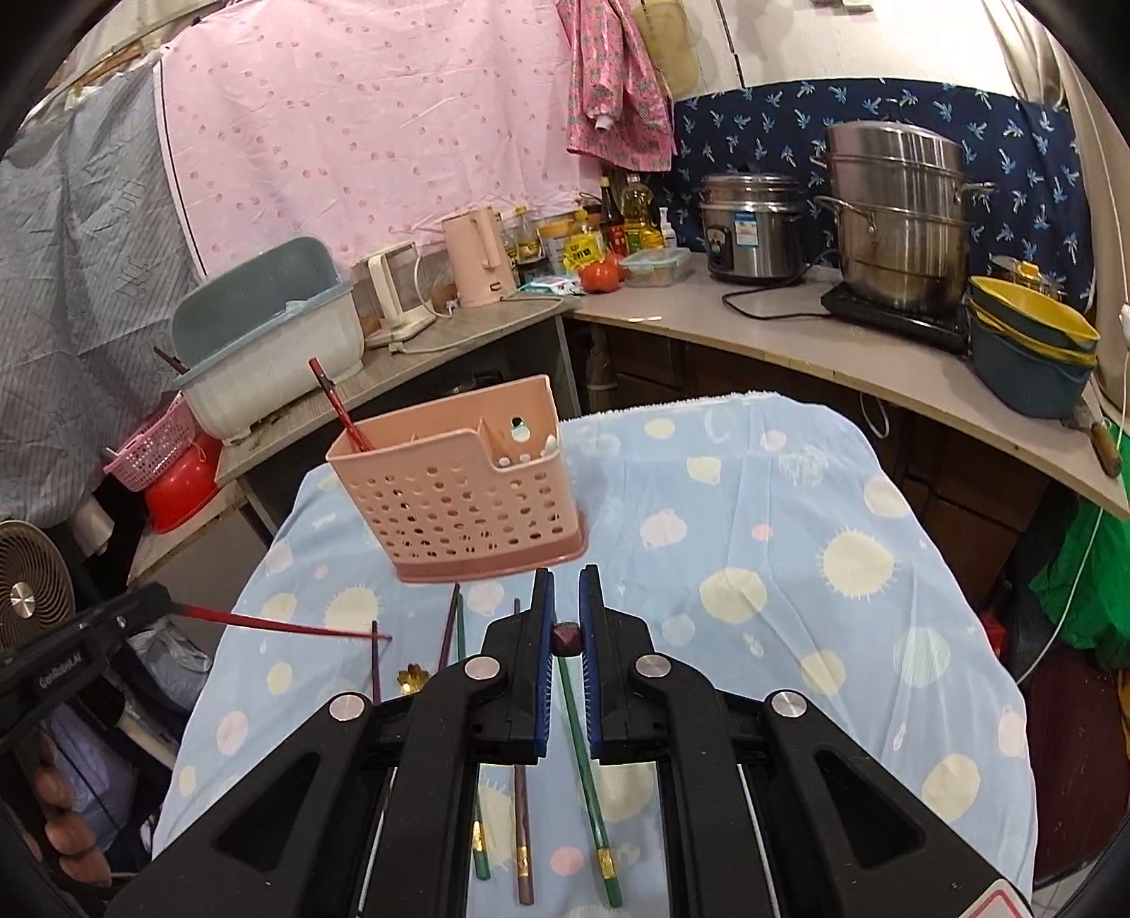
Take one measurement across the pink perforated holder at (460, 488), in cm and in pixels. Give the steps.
Physical span ≈ 16.4 cm
Edges: (433, 400), (478, 580)
Span in the image = √((478 - 433)² + (580 - 400)²) = 186 px
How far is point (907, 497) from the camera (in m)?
0.607
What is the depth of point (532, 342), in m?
1.046
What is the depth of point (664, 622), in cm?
30.6
